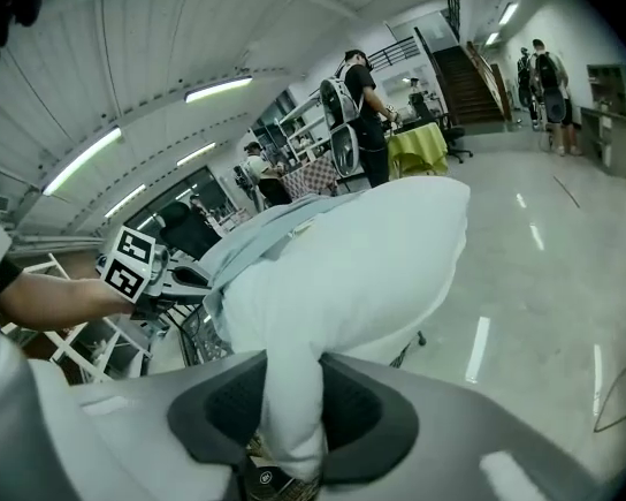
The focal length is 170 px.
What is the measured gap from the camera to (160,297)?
0.689 feet

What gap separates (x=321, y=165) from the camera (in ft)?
8.55

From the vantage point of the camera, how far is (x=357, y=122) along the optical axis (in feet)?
4.21

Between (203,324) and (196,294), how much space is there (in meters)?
0.30

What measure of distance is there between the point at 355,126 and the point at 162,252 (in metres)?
1.63

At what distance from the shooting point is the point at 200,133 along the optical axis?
349.0cm

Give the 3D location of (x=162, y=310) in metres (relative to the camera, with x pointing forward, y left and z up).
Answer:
(0.228, 0.262, -0.101)

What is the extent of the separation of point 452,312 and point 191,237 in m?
1.83

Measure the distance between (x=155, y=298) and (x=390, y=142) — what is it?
6.702 ft

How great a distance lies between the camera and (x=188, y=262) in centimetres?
28.3

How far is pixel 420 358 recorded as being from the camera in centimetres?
65.5

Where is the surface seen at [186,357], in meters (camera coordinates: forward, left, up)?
(0.338, 0.331, -0.281)

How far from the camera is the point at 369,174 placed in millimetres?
1610

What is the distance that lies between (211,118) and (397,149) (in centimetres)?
417.2

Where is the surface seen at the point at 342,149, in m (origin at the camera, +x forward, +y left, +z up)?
(1.489, -0.278, 0.925)

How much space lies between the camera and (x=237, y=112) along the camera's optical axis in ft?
12.19

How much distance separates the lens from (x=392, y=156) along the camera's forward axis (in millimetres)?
1624
